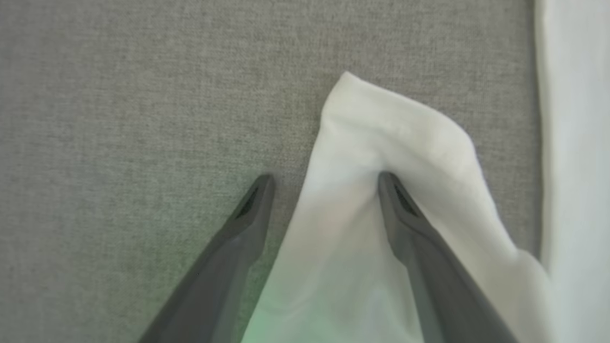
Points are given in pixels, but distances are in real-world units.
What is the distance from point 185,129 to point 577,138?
171 mm

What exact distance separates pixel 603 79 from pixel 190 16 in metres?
0.184

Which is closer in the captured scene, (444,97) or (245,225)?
(245,225)

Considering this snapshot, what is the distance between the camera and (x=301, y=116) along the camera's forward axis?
0.379 feet

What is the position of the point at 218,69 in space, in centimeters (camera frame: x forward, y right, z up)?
(11.8, -3.8, 4.5)

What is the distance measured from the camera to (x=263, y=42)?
0.115 m

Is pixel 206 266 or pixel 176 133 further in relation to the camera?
pixel 176 133

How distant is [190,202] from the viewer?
12.1 cm

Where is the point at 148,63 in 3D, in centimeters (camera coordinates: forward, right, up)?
(12.0, -7.0, 4.9)

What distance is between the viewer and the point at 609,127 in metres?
0.104

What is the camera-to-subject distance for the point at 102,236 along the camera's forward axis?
122 millimetres

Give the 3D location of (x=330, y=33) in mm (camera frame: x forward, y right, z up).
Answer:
(113, 11, 60)

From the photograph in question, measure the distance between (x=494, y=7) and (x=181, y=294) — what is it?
0.513 feet

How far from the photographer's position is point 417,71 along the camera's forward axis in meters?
0.111

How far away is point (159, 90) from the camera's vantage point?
0.394ft

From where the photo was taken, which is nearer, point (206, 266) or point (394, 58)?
point (206, 266)

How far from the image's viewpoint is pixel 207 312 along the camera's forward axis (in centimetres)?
6.2

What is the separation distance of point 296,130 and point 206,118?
0.133 ft

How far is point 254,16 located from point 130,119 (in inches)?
2.86

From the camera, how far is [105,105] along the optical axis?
12.1 cm

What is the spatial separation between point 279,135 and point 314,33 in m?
0.047
